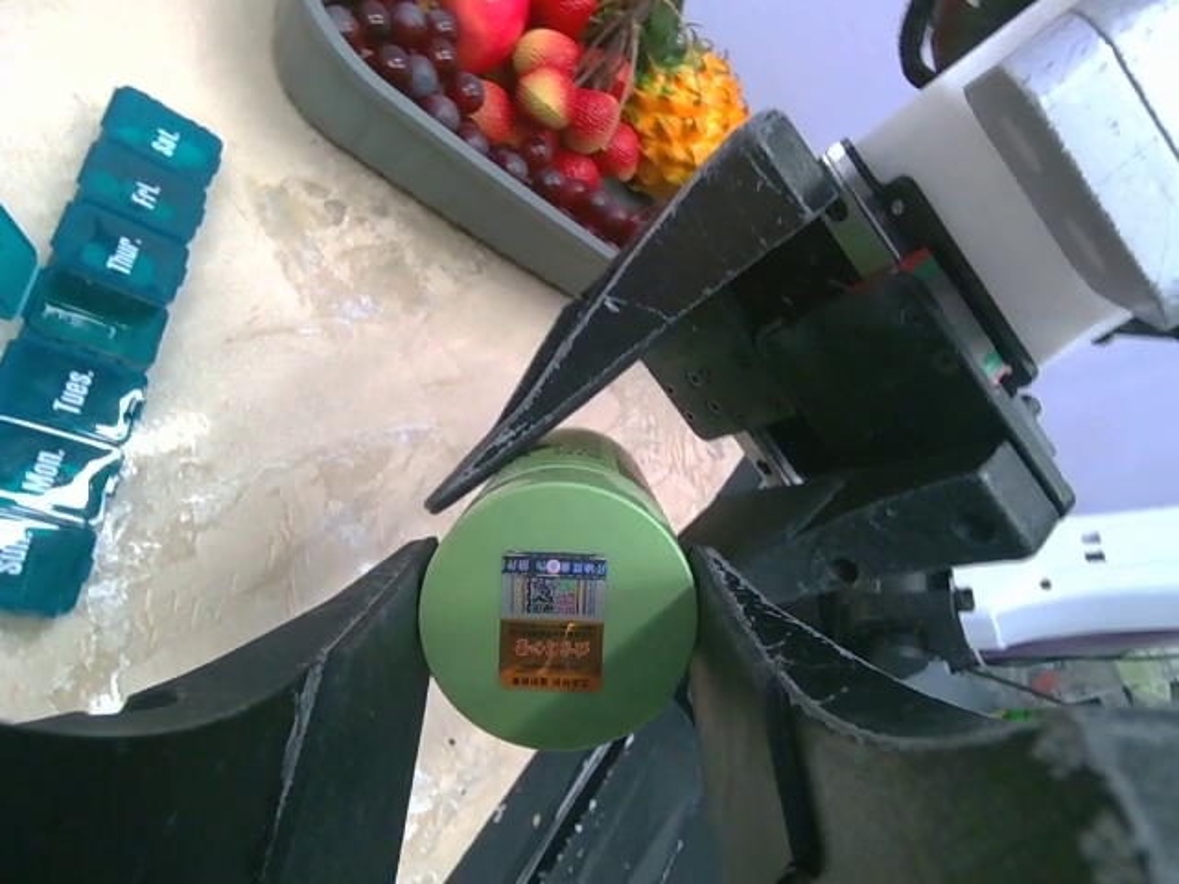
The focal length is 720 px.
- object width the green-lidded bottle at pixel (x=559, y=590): 0.049 metres
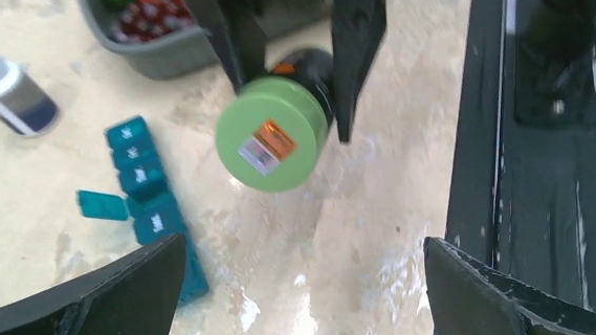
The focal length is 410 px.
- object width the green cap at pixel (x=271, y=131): 0.046 metres
